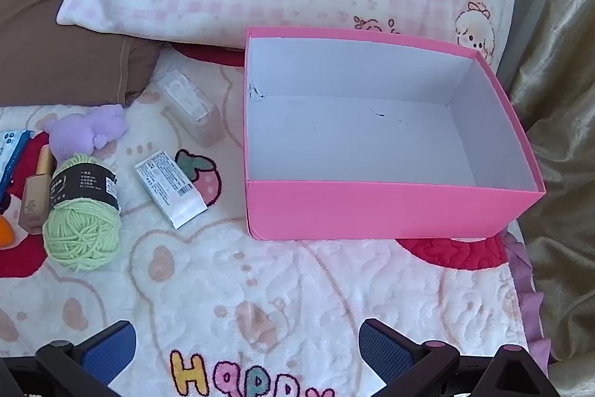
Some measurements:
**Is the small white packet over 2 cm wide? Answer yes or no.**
Yes.

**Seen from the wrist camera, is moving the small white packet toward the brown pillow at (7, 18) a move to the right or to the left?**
Left.

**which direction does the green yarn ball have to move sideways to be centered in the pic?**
Right.

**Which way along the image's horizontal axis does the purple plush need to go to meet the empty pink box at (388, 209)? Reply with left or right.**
Right.

